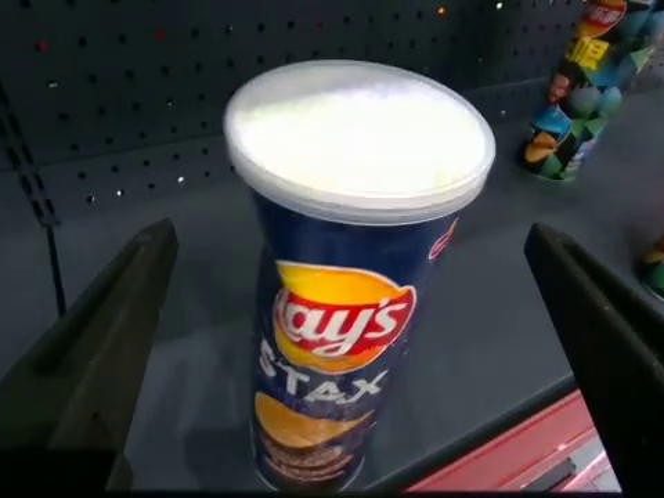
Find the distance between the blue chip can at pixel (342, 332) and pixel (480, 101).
48.0 centimeters
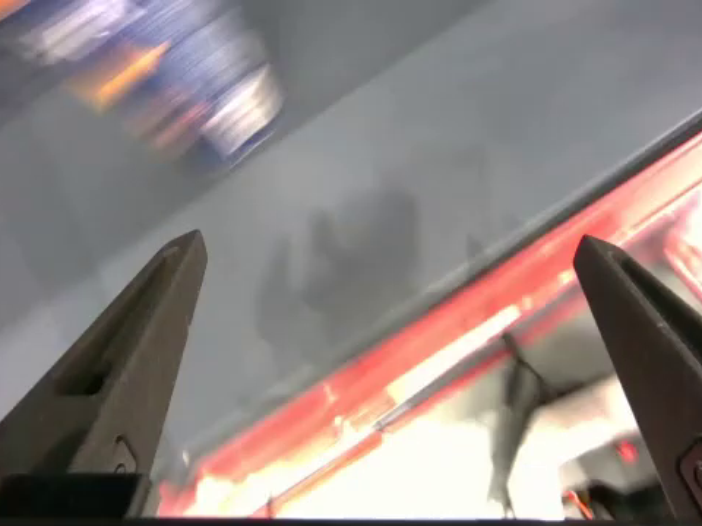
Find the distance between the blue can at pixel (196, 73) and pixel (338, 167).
9.7 centimeters
